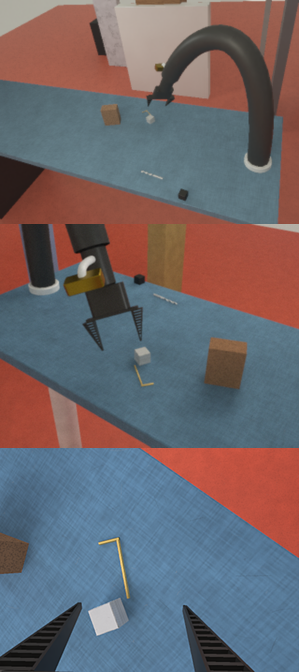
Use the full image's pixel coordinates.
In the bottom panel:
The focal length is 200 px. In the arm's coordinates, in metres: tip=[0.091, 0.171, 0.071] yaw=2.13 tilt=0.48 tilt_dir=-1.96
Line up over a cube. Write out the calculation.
Cube: at (108, 616)
Where the gripper would land: (151, 594)
Gap right in the image: about -0.037 m
Gap up in the image: about -0.021 m
Image right, in the arm's axes = (cos(yaw), sin(yaw)) = (cos(2.13), sin(2.13)) = (-0.531, 0.848)
Image up, in the arm's axes = (-sin(yaw), cos(yaw)) = (-0.848, -0.531)
Move = gap right * image right + gap up * image up = -0.037 * (-0.531, 0.848) + (-0.021) * (-0.848, -0.531) = (0.037, -0.020) m
Target = tip + move = (0.091, 0.171) + (0.037, -0.020) = (0.128, 0.151) m
Distance to move = sqrt(0.037^2 + (-0.020)^2) = 0.042 m
Already lined up (within 0.02 m)? 0.042 >= 0.02, so no
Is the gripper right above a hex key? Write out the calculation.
Hex key: at (121, 560)
Where the gripper would land: (151, 594)
Gap right in the image: about -0.035 m
Gap up in the image: about 0.036 m
Image right, in the arm's axes = (cos(yaw), sin(yaw)) = (cos(2.13), sin(2.13)) = (-0.531, 0.848)
Image up, in the arm's axes = (-sin(yaw), cos(yaw)) = (-0.848, -0.531)
Move = gap right * image right + gap up * image up = -0.035 * (-0.531, 0.848) + 0.036 * (-0.848, -0.531) = (-0.012, -0.049) m
Target = tip + move = (0.091, 0.171) + (-0.012, -0.049) = (0.079, 0.122) m
Distance to move = sqrt((-0.012)^2 + (-0.049)^2) = 0.050 m
Lined up (within 0.02 m)? 0.050 >= 0.02, so no
